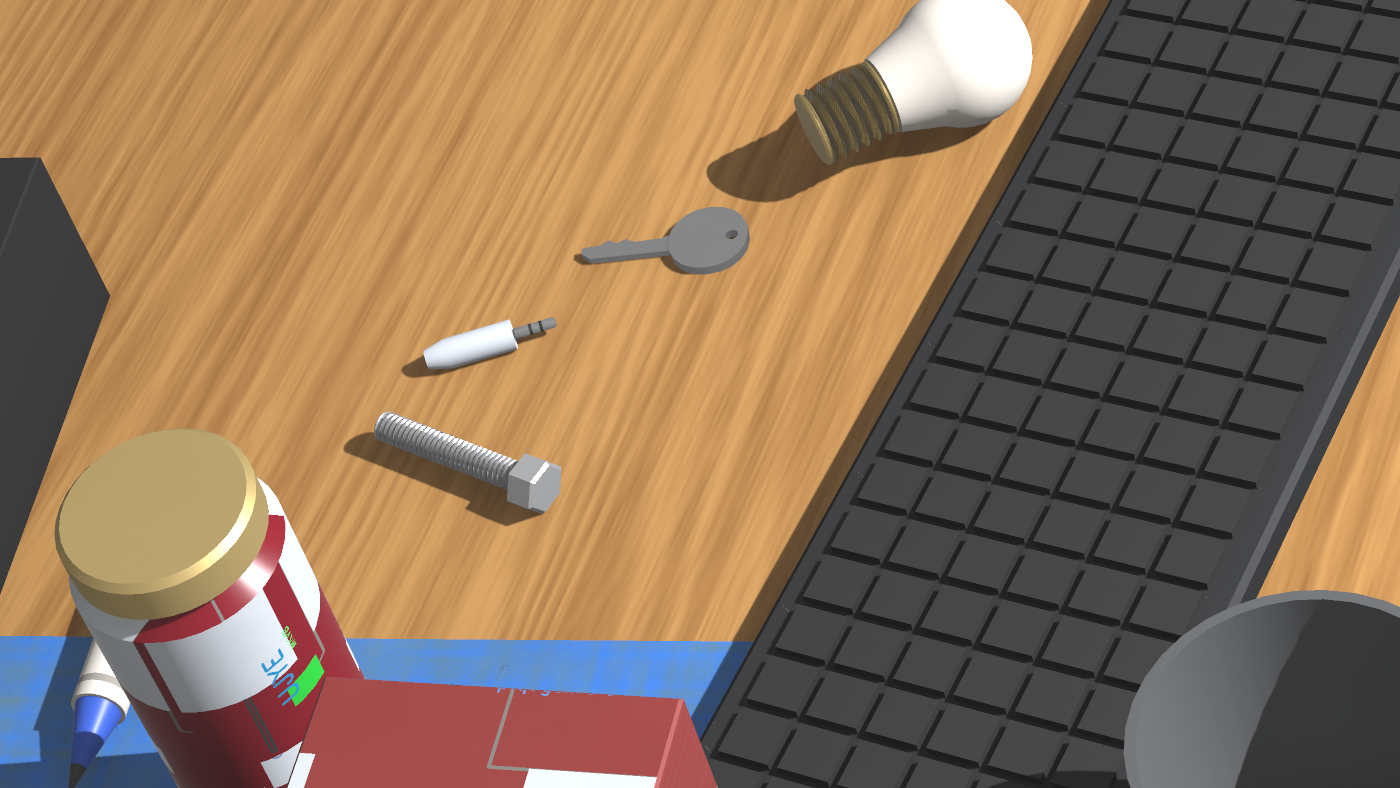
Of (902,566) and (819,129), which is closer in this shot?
(902,566)

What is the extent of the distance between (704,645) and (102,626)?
20.0cm

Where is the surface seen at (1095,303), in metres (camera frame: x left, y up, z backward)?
(-0.120, 0.027, -1.186)

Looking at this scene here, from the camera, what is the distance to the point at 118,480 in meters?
1.043

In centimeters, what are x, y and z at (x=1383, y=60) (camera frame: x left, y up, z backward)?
(-21.4, 10.4, -122.8)

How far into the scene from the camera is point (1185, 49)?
1.247 meters

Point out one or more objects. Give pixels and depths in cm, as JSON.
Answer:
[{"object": "key", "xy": [686, 243], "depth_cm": 126.1}, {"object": "jar", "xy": [201, 605], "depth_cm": 102.9}]

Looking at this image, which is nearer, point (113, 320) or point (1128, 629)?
point (1128, 629)

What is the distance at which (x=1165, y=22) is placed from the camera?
126.1 centimetres

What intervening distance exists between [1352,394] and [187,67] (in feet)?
1.462

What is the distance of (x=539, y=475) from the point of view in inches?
47.05

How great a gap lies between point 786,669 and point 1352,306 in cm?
20.4

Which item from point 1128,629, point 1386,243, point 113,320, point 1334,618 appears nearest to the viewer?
point 1334,618

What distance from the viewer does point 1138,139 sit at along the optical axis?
1226mm

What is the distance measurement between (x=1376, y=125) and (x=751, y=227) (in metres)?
0.202

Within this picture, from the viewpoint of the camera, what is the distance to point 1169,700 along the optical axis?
1012mm

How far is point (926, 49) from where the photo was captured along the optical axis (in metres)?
1.241

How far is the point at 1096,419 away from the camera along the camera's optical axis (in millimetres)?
1156
